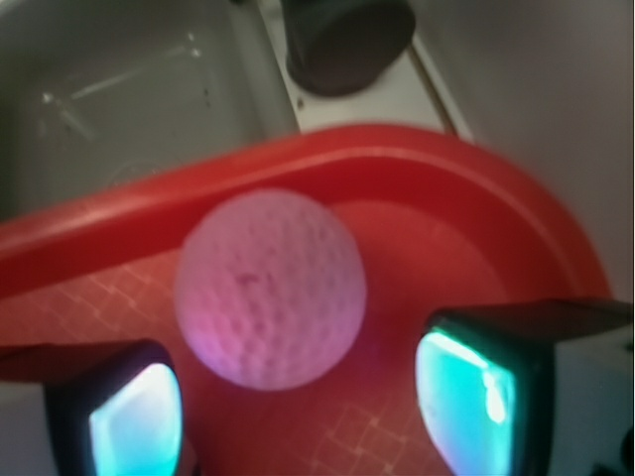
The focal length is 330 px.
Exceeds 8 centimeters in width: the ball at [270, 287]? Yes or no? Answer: No.
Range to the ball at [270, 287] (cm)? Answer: 5.4 centimeters.
